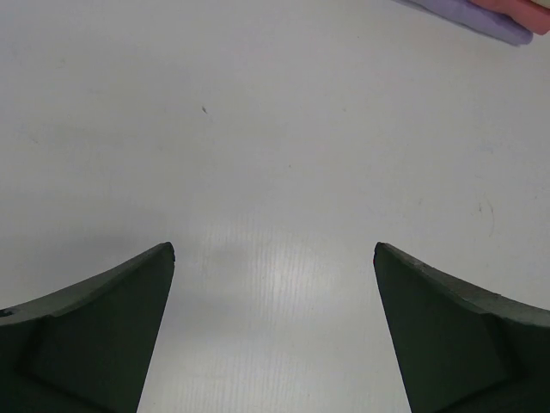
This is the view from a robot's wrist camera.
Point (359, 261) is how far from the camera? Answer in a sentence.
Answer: Seen from the camera, point (359, 261) lies at a depth of 30.8 centimeters.
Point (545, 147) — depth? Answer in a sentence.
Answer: Point (545, 147) appears at a camera distance of 38.1 centimeters.
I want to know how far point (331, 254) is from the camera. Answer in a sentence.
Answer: Point (331, 254) sits 30.1 centimeters from the camera.
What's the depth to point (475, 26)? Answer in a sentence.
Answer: From where the picture was taken, point (475, 26) is about 36.6 centimeters away.
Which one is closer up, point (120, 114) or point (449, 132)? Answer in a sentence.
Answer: Out of point (120, 114) and point (449, 132), closest to the camera is point (120, 114).
